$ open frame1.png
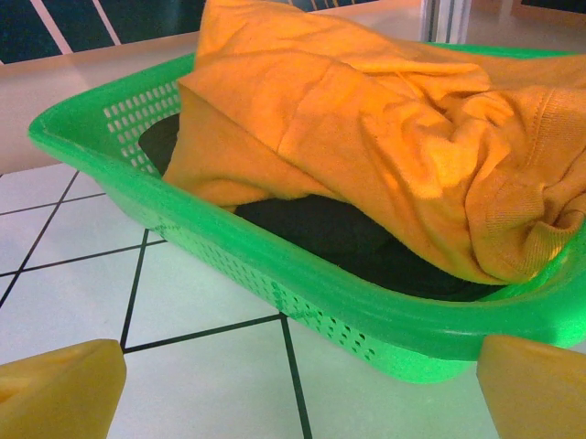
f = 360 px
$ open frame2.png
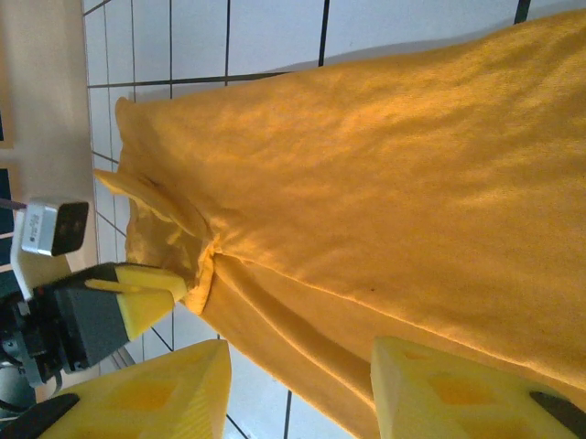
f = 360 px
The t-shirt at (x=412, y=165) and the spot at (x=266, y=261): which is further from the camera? The spot at (x=266, y=261).
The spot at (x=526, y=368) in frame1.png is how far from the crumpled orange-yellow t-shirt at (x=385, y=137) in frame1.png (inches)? Roughly 4.0 in.
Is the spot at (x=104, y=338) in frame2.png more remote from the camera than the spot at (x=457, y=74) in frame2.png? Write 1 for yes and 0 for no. 1
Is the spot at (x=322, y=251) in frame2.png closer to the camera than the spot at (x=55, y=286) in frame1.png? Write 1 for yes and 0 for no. 1
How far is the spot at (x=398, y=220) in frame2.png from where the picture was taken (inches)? Roughly 6.8 in.
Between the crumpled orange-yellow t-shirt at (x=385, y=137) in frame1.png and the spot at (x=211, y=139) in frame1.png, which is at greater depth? The spot at (x=211, y=139) in frame1.png.
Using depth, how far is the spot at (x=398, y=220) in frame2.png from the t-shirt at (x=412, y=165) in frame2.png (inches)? Roughly 1.1 in.
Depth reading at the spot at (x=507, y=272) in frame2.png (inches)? Roughly 5.5 in.
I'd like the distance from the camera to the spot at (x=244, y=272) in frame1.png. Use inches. Roughly 8.4 in.
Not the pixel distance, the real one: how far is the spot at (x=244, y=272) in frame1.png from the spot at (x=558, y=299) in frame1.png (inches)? Roughly 6.0 in.
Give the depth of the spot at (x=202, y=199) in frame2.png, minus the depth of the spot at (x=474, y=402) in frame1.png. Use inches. 5.2 in.
